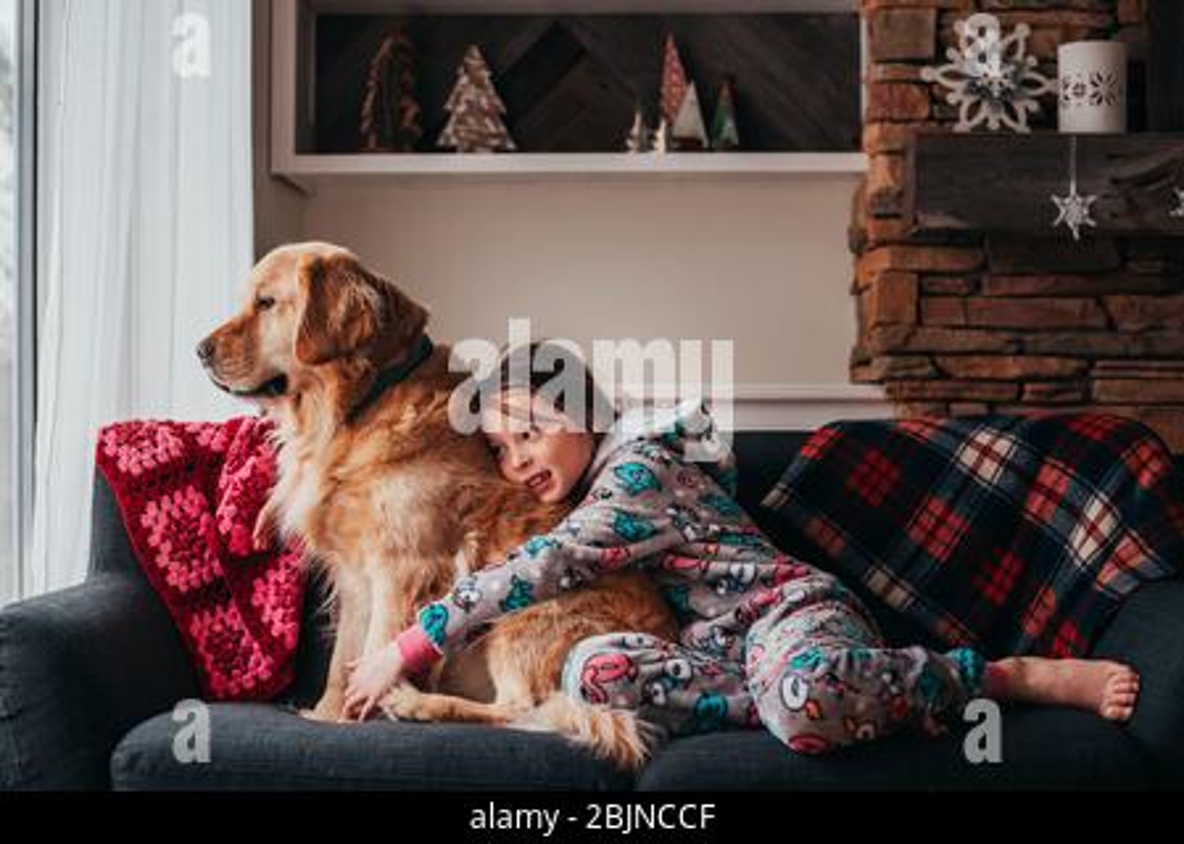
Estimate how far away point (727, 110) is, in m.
3.621
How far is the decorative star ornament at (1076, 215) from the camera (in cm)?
333.8
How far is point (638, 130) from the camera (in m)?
3.621
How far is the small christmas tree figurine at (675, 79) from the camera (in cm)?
363.9
